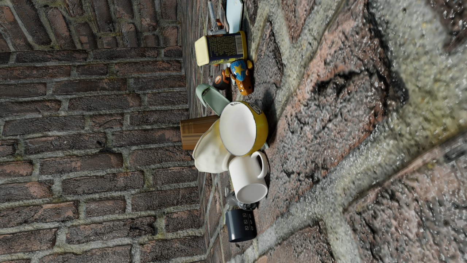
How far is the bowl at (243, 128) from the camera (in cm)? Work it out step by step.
Opposite edges: (242, 101), (242, 156)
Physical size: about 11.8 cm
Apparent size = 156 - 101 = 55 px
Focal length: about 330 px
Depth = focal length * physical size / apparent size = 330 * 11.8 / 55 = 70.8 cm
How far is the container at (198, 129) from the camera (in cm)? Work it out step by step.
Opposite edges: (180, 121), (215, 121)
Physical size: about 12.2 cm
Apparent size = 215 - 180 = 35 px
Depth = focal length * physical size / apparent size = 330 * 12.2 / 35 = 115.0 cm
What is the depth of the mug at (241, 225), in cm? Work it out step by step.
Opposite edges: (238, 209), (243, 241)
Physical size: about 9.3 cm
Apparent size = sqrt((243 - 238)^2 + (241 - 209)^2) = 32 px
Depth = focal length * physical size / apparent size = 330 * 9.3 / 32 = 95.9 cm
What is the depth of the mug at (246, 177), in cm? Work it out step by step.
Opposite edges: (255, 151), (255, 202)
Physical size: about 11.7 cm
Apparent size = 202 - 151 = 51 px
Depth = focal length * physical size / apparent size = 330 * 11.7 / 51 = 75.7 cm
